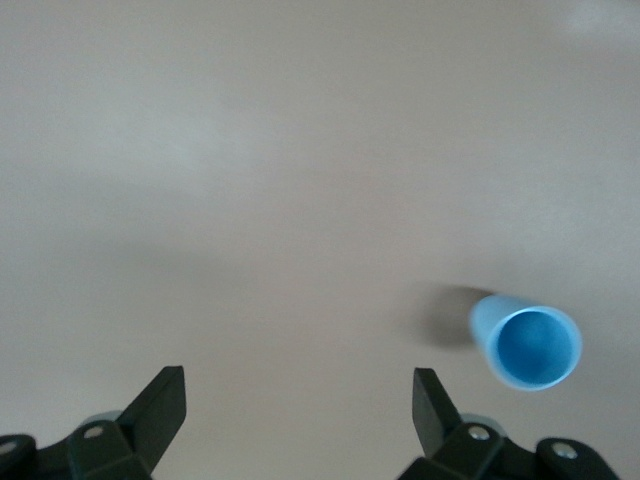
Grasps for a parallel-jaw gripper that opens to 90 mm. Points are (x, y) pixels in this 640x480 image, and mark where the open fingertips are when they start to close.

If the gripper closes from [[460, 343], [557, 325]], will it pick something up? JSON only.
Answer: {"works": false, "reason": "finger_hits_object"}

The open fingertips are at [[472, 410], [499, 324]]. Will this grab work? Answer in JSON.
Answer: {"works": false, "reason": "finger_hits_object"}

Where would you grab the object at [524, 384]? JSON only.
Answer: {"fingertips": [[492, 375], [559, 305]]}

